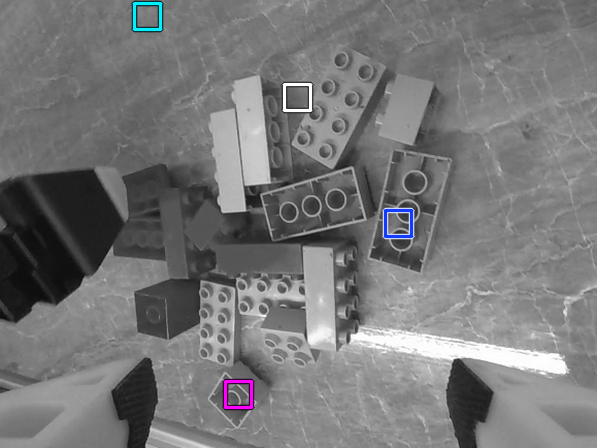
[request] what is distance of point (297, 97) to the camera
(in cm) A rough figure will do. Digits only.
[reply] 26
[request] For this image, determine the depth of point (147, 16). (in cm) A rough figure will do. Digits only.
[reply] 31
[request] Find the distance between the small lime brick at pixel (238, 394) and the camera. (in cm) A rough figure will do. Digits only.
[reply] 29
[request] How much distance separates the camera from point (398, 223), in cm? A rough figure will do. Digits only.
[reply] 23
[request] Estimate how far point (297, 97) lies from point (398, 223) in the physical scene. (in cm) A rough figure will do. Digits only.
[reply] 10
